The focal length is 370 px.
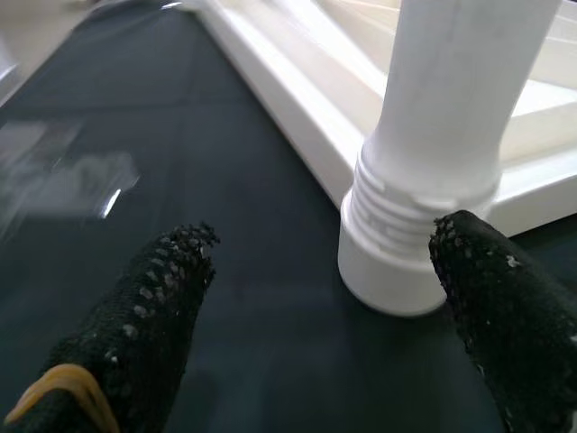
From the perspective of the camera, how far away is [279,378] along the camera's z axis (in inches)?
5.72

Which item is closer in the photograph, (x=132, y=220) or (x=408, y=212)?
(x=408, y=212)

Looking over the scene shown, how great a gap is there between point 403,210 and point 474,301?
0.045 metres

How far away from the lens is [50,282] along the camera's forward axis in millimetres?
185

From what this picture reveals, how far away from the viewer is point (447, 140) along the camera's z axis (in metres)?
0.104

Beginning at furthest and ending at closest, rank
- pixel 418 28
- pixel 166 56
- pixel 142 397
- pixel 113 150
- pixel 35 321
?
pixel 166 56 > pixel 113 150 > pixel 35 321 > pixel 418 28 > pixel 142 397

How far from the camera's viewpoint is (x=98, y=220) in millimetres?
213

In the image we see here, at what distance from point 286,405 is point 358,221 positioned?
0.075 meters

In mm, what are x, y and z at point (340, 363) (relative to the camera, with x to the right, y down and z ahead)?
(22, 63, 150)

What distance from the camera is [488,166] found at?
0.111m

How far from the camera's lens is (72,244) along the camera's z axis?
0.661 feet

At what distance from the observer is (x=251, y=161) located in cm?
25.2

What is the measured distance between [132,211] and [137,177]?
3.4 centimetres

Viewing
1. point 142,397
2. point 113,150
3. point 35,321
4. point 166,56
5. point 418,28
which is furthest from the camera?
point 166,56

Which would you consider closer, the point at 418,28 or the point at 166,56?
the point at 418,28

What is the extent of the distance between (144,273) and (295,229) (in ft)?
0.450

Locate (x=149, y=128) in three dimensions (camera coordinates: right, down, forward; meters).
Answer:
(-0.108, -0.064, 0.285)

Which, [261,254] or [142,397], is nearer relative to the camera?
[142,397]

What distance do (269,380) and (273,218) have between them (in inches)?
3.60

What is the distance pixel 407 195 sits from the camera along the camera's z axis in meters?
0.114

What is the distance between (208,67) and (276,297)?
27.8cm

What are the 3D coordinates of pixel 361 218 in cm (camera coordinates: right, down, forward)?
(2.8, 0.3, 13.8)

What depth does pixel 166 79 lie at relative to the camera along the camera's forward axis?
1.136ft
